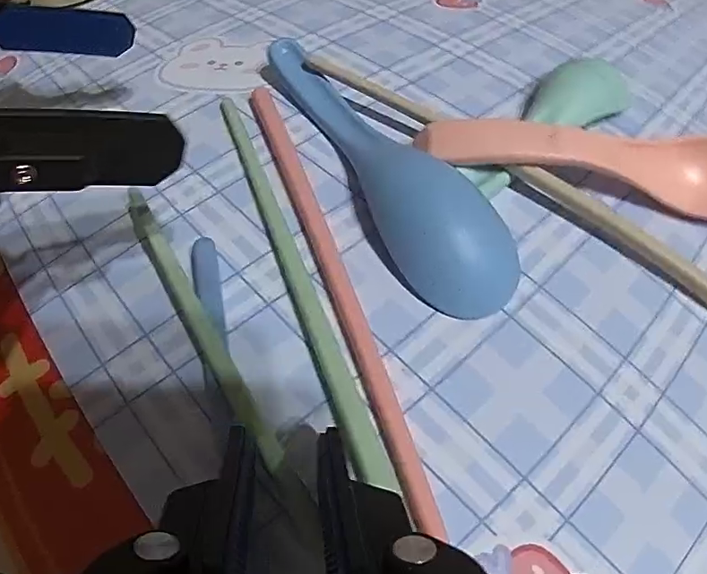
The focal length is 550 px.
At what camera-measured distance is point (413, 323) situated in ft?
0.521

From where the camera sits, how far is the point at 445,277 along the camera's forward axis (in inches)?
6.18

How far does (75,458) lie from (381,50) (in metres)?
0.217

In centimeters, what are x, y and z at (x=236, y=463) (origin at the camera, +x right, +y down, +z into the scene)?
(-2.2, 3.4, 10.1)

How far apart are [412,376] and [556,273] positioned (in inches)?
2.37

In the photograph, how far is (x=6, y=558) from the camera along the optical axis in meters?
0.114

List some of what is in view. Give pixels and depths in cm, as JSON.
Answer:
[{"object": "green chopstick", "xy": [186, 296], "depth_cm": 16.3}, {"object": "tabletop", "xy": [599, 422], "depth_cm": 13.9}, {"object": "beige chopstick", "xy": [639, 247], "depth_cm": 16.9}, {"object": "pink chopstick", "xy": [339, 296], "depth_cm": 15.9}, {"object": "pink spoon", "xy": [643, 167], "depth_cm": 17.9}, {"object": "green spoon", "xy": [576, 90], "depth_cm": 20.5}]

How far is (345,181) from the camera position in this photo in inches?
7.64

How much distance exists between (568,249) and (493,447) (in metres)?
0.075

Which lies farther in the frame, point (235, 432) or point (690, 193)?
point (690, 193)

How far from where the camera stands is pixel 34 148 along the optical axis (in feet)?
0.324

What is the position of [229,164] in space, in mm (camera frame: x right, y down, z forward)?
(-46, -46, 200)

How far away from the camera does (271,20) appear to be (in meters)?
0.269

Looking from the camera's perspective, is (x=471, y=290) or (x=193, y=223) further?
(x=193, y=223)

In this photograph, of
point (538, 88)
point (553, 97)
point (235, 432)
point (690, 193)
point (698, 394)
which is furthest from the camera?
point (538, 88)

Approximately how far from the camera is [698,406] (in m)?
0.141

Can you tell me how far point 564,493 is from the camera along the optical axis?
128 millimetres

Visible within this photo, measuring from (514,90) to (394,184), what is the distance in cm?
10.1
